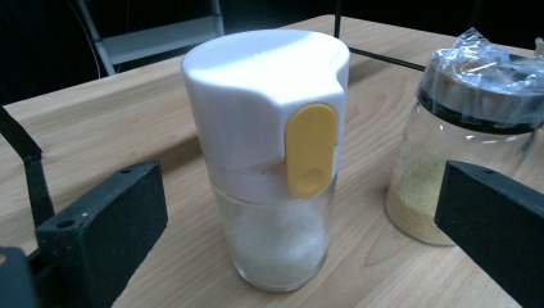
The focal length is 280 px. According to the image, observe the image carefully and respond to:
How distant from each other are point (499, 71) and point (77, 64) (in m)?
2.077

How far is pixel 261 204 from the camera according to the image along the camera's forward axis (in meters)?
0.109

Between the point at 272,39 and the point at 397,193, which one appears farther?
the point at 397,193

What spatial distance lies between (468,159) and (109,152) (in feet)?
0.966

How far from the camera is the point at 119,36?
1539 mm

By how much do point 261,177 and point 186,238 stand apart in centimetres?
12.2

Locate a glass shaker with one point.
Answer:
[276, 161]

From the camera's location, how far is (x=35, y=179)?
0.247 meters

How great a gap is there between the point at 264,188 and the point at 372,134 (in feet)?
0.682

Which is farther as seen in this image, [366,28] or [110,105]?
[366,28]

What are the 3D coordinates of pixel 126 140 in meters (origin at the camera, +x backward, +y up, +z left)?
(-0.290, 0.015, 0.153)

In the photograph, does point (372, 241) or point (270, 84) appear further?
point (372, 241)

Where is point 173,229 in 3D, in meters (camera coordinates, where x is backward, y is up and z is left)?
(-0.200, -0.053, 0.071)

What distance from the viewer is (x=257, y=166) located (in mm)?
92

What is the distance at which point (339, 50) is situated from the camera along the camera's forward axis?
9.6 centimetres

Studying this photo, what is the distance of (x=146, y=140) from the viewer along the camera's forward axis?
0.288m

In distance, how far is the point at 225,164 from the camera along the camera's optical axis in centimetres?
9.9

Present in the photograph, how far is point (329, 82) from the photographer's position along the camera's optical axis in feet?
0.250
